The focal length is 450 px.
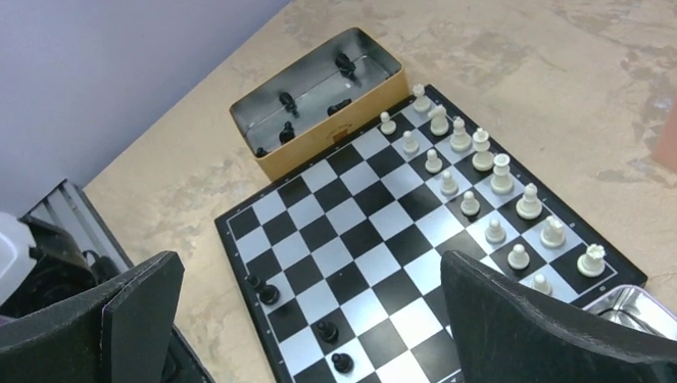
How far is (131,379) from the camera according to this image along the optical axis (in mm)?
104

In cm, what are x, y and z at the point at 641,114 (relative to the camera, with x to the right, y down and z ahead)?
(27.5, -6.9, 41.8)

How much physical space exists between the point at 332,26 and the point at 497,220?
1.341 ft

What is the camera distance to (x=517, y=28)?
1.737ft

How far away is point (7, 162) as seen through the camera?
1.889 feet

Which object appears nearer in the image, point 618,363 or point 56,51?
point 618,363

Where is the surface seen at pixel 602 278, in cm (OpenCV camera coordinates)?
(19.4, 6.4, 33.2)

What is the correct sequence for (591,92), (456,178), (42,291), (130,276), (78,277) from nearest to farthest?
(130,276), (42,291), (78,277), (456,178), (591,92)

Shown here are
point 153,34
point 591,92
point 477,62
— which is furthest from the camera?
point 153,34

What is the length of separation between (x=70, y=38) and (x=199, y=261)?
0.347 m

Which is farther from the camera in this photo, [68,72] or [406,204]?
[68,72]

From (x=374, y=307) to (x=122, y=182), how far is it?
1.375ft

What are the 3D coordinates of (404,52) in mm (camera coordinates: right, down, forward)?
(81, -172, 565)

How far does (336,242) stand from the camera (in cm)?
42.0

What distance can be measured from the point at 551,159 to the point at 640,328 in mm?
165

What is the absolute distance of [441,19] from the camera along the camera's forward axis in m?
0.578

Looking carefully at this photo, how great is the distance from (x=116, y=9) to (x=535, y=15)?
0.526 m

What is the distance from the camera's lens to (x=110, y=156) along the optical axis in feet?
2.196

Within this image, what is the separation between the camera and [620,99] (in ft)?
1.424

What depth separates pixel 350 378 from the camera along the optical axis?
1.135 ft

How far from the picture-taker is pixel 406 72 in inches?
21.42

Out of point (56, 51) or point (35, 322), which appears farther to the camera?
point (56, 51)

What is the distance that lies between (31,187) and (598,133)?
70.7 centimetres
